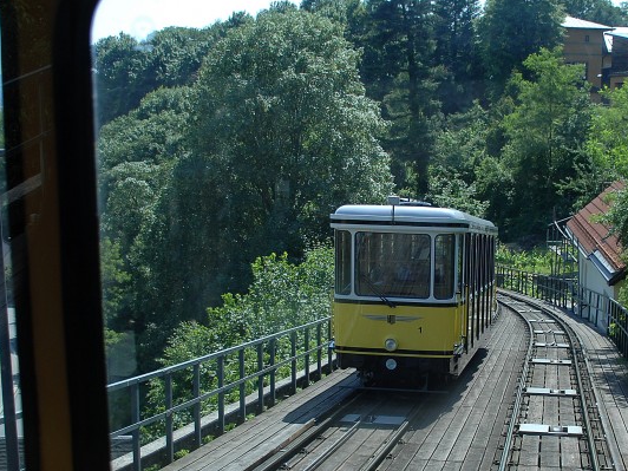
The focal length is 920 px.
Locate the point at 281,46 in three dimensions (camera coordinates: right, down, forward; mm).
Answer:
(-342, -2093, 10500)

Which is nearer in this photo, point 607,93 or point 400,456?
point 400,456

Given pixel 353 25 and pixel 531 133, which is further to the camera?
pixel 531 133

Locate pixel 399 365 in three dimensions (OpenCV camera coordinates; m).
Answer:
(1.12, 1.70, 11.89)

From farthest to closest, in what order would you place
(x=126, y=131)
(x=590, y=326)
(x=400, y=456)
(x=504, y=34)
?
1. (x=590, y=326)
2. (x=400, y=456)
3. (x=504, y=34)
4. (x=126, y=131)

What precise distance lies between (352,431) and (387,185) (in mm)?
3769

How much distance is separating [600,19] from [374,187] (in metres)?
6.87

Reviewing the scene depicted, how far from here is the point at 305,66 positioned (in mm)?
12540

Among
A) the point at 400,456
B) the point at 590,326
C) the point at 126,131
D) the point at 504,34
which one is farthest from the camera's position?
the point at 590,326

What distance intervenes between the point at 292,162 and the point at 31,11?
1080 centimetres

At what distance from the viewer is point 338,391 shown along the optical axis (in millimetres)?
12655

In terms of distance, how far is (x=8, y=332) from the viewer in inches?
93.5

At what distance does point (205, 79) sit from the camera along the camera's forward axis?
204 inches

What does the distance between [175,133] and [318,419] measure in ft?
23.0

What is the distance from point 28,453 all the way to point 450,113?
9217 mm

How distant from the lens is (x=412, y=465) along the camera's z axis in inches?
358

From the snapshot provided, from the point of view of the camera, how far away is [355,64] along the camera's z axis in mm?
9678

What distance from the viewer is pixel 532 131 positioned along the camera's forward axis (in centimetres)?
1777

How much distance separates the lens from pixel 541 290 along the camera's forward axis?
32.4 m

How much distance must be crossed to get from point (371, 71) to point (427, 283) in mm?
3219

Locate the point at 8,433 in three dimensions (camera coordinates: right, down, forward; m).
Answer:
(-0.78, 0.51, 2.43)

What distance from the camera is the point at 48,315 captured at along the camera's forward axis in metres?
2.37
